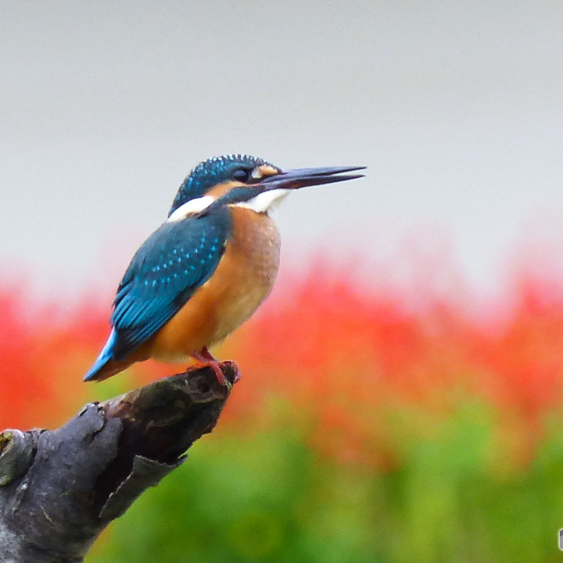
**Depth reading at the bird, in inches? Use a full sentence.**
The camera sees the bird at a depth of 22.7 in.

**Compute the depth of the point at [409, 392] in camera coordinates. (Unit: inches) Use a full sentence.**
The picture puts the point at [409, 392] at a depth of 29.7 in.

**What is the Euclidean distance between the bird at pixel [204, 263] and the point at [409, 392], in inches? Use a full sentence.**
A string stretched from the bird at pixel [204, 263] to the point at [409, 392] would measure 8.5 in.

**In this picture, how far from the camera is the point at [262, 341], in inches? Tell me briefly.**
The camera depth at the point at [262, 341] is 30.4 in.

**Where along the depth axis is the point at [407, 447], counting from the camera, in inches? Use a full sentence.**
From the lens, the point at [407, 447] is about 29.3 in away.

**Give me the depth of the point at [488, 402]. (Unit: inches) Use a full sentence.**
From the lens, the point at [488, 402] is about 29.9 in away.

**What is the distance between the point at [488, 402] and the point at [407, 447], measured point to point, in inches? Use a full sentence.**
The distance separating the point at [488, 402] and the point at [407, 447] is roughly 2.1 in.

